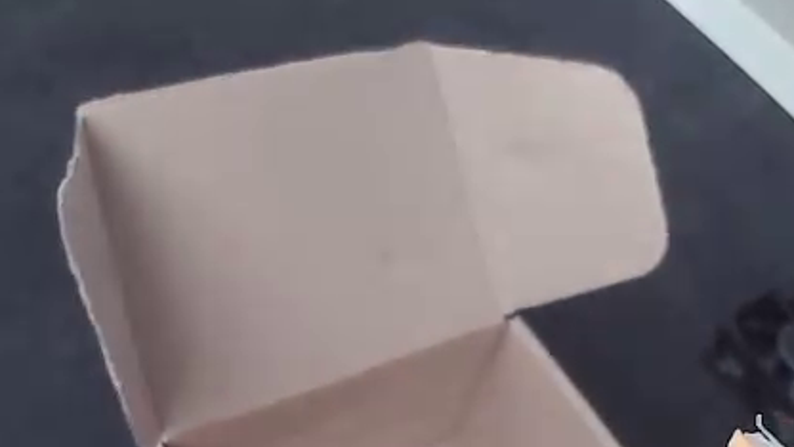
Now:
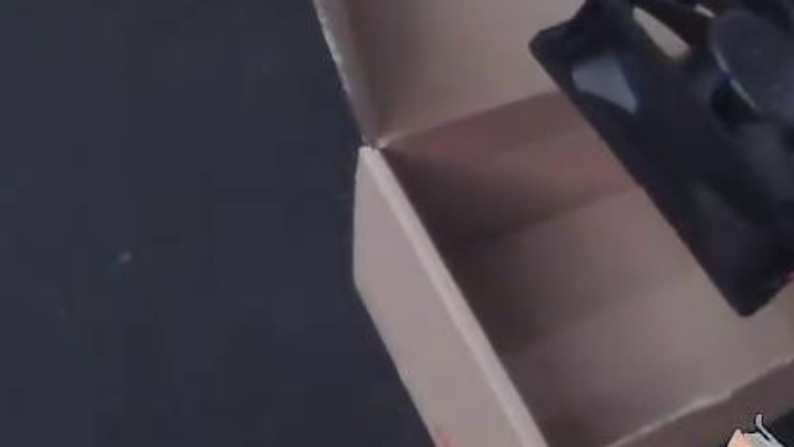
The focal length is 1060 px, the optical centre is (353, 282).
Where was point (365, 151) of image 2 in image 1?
[148, 445]
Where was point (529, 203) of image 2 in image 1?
out of view
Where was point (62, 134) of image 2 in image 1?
out of view
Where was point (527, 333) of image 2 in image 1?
out of view
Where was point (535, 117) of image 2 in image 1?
[301, 410]
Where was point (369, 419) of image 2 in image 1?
out of view
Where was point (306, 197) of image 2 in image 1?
out of view
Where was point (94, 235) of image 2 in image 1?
out of view
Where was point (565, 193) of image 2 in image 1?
out of view
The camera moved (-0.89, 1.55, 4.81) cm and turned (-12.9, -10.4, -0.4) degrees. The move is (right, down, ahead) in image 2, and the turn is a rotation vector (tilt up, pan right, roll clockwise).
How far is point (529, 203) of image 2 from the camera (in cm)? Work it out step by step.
Same point in image 1: out of view, so can't triangulate
Depth ≈ 42.4 cm
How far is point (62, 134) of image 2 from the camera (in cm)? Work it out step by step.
Same point in image 1: out of view, so can't triangulate
Depth ≈ 45.4 cm
